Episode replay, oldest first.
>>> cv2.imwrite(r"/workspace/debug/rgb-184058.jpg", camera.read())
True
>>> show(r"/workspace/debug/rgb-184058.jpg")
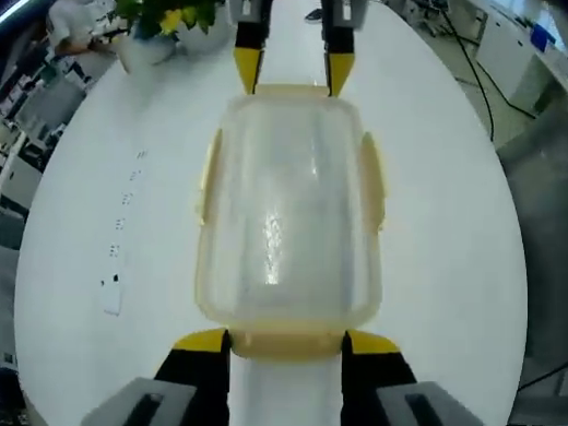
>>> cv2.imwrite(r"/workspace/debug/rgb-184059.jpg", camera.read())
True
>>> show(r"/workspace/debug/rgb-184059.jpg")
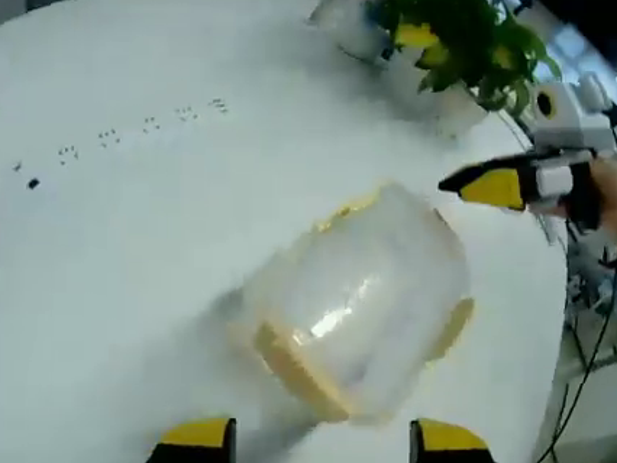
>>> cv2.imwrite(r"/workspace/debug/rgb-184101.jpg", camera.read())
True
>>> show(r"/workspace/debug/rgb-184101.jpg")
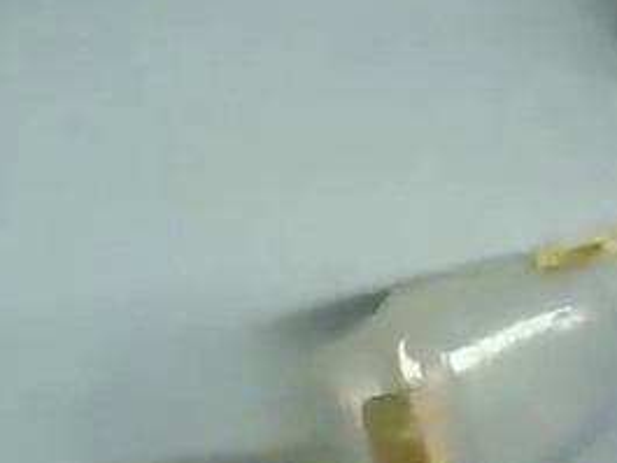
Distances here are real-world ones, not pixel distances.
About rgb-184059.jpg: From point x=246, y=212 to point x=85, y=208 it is 0.14 metres.
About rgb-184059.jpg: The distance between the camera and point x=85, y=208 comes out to 0.19 metres.
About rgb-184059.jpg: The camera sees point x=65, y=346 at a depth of 0.14 metres.
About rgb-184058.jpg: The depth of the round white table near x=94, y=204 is 0.33 metres.
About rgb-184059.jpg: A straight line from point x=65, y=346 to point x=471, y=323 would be 0.39 metres long.
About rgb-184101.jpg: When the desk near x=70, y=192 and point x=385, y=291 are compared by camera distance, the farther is point x=385, y=291.
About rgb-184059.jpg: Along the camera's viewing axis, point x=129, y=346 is 0.16 metres out.
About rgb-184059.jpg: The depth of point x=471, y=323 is 0.31 metres.
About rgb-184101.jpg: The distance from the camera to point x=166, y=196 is 0.19 metres.
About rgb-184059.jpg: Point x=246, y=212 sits 0.26 metres from the camera.
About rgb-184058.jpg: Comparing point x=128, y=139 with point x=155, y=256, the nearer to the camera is point x=155, y=256.
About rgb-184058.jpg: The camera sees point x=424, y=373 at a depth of 0.17 metres.
